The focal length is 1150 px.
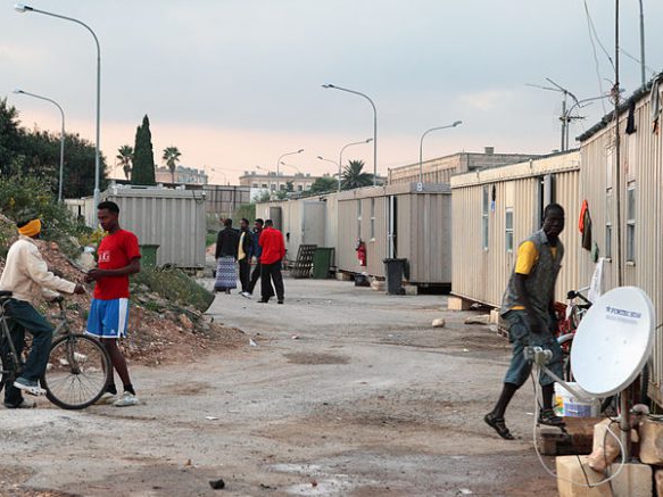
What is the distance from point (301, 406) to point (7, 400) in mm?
2642

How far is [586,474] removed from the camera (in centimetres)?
665

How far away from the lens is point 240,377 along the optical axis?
13006 millimetres

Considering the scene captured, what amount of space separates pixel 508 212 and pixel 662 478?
1313cm

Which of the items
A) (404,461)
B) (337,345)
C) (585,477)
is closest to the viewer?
(585,477)

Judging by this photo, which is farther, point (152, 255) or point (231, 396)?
point (152, 255)

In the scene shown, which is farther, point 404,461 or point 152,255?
point 152,255

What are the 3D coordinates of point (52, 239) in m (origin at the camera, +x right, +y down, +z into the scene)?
(-4.48, -0.15, 18.49)

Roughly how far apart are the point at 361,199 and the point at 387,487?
85.4ft

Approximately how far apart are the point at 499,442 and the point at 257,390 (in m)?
3.63

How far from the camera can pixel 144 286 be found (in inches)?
692

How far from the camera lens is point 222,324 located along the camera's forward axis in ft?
60.2

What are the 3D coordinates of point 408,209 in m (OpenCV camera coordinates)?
(1.88, -0.94, 27.99)

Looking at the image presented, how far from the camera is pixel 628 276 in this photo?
10.9 m

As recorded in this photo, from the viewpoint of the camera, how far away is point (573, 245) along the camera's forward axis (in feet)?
51.7

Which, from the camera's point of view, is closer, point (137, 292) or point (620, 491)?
point (620, 491)

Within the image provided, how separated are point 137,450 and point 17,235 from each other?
368 inches

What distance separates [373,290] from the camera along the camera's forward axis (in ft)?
99.4

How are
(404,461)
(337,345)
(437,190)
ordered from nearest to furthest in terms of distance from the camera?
(404,461), (337,345), (437,190)

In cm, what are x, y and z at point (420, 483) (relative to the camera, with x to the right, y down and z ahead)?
(57, 150, 735)

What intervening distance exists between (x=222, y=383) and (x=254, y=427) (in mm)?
2947

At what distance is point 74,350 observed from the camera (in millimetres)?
10355

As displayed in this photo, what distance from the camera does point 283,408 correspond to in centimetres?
1057
